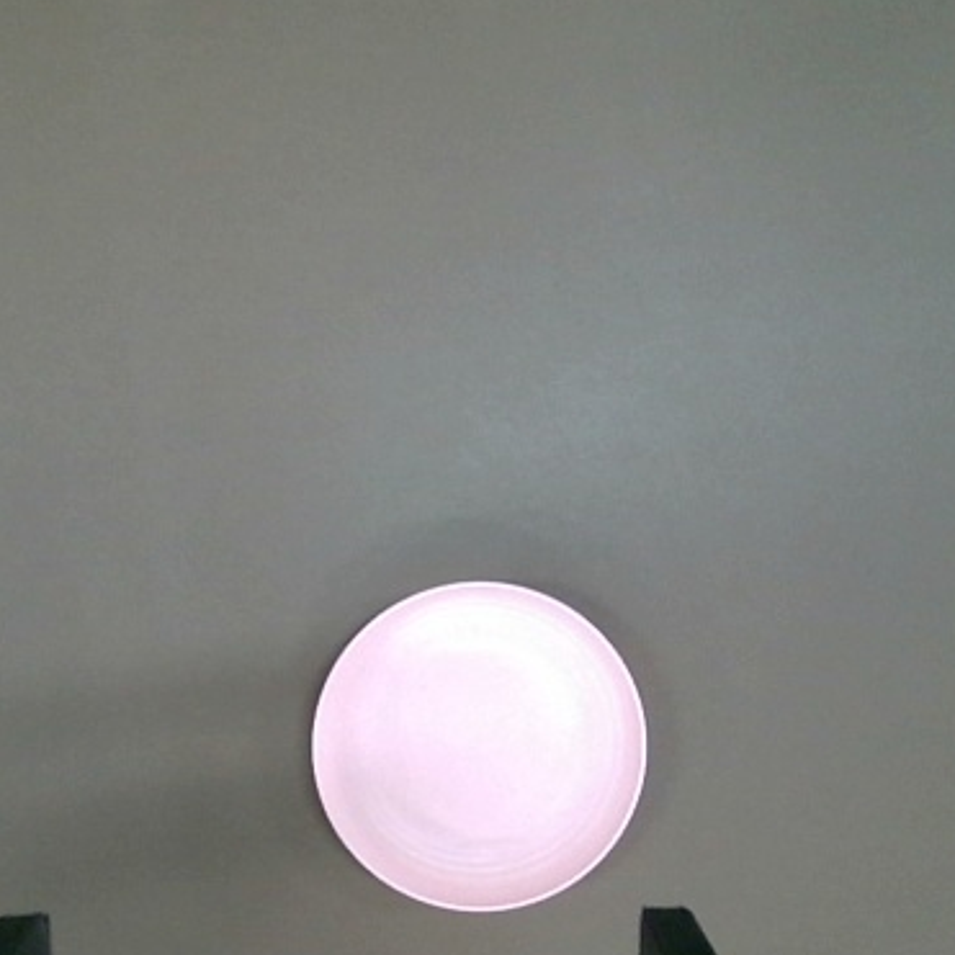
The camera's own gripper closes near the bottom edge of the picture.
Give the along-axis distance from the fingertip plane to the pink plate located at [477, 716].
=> 17.0 in
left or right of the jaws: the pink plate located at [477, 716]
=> Right
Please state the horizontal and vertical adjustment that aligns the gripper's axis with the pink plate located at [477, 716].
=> Right: 2.1 in, then down: 3.2 in
